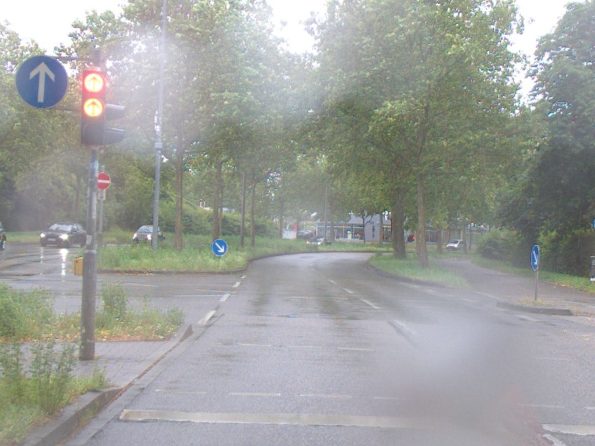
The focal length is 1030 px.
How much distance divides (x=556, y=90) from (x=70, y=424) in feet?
138

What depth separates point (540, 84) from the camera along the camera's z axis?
4865 centimetres

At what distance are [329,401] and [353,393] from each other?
24.9 inches

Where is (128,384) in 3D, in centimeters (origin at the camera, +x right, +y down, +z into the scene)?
(-166, 152, 1021)

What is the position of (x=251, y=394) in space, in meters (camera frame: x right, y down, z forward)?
(-0.43, 1.57, 9.83)

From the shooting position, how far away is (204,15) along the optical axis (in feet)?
141

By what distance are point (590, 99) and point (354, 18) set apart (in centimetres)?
1134

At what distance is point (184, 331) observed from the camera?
48.3 ft

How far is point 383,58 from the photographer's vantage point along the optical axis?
43485mm

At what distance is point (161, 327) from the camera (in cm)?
1435

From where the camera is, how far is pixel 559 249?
57.8 m

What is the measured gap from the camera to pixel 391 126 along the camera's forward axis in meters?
48.6

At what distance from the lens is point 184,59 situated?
43.3 m

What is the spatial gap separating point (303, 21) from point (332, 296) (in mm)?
20323

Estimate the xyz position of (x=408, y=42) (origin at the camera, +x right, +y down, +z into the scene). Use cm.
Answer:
(517, -795, 4743)

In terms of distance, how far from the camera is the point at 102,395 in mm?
8907

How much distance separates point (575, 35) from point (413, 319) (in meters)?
34.8

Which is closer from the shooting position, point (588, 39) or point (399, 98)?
point (399, 98)

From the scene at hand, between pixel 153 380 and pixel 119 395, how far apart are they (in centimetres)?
109

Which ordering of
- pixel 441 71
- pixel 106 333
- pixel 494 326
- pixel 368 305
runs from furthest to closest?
pixel 441 71
pixel 368 305
pixel 494 326
pixel 106 333

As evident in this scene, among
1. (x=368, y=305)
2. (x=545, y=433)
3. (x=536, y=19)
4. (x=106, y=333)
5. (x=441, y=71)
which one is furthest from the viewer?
(x=536, y=19)

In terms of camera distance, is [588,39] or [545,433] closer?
[545,433]
